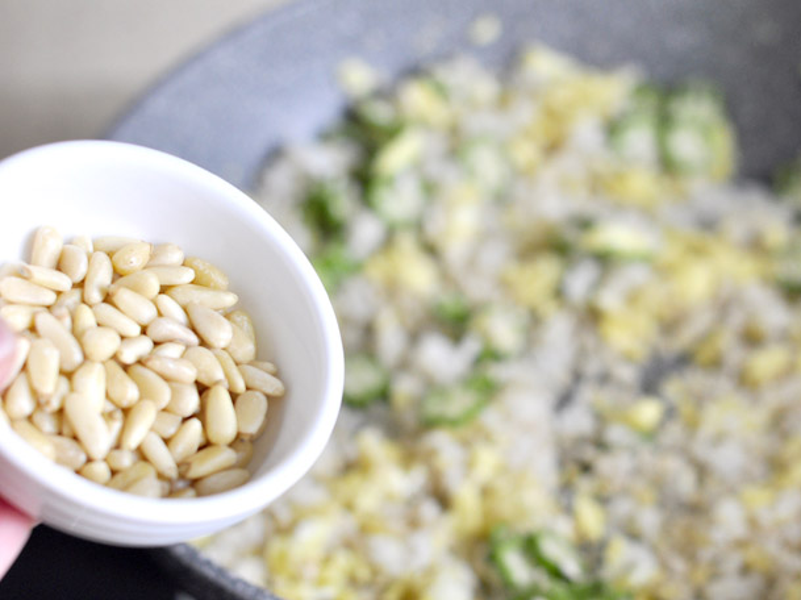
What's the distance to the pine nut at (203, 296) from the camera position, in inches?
11.6 inches
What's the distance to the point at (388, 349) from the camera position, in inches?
16.5 inches
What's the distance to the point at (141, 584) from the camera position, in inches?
15.0 inches
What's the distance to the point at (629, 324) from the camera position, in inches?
16.7 inches
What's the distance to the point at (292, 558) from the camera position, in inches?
14.3 inches
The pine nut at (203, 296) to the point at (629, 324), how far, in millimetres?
159 millimetres
